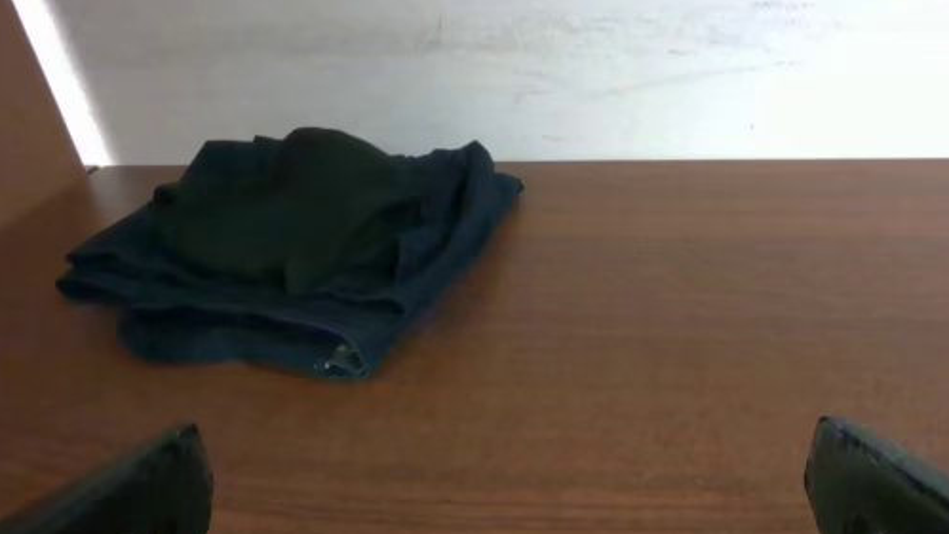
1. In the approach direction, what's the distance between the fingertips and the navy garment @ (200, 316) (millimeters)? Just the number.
254
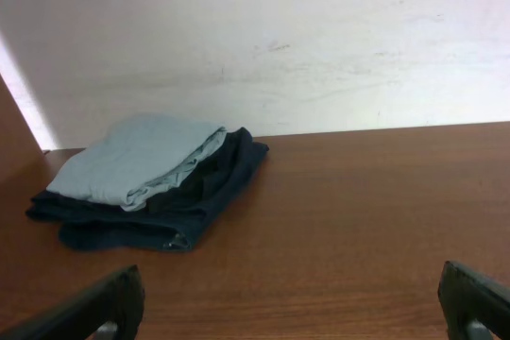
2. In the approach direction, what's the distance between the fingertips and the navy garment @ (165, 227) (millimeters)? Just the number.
213
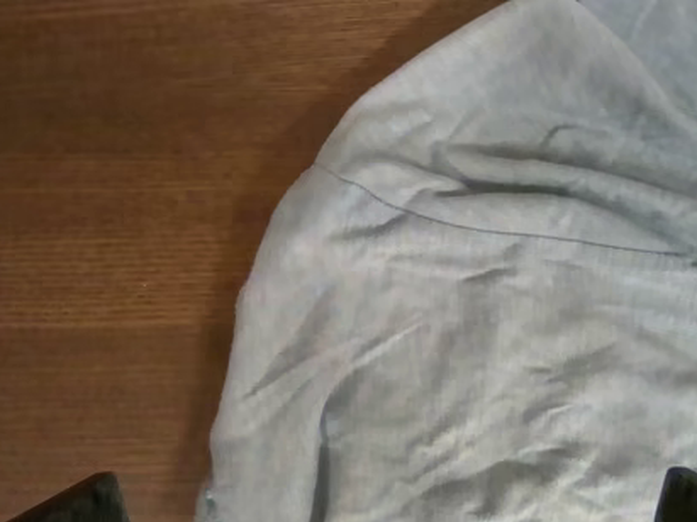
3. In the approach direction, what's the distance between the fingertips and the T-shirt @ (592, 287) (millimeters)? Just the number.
115
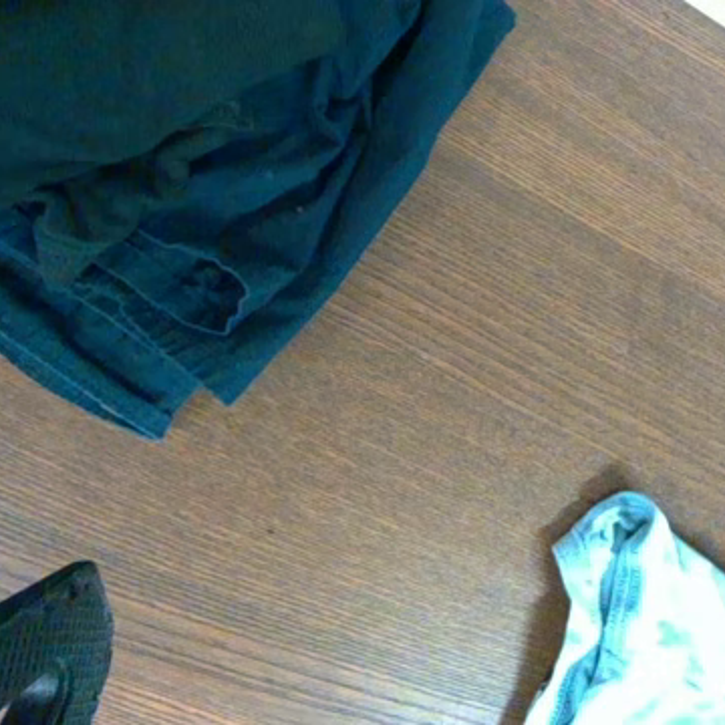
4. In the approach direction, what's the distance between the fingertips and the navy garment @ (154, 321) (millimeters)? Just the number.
158
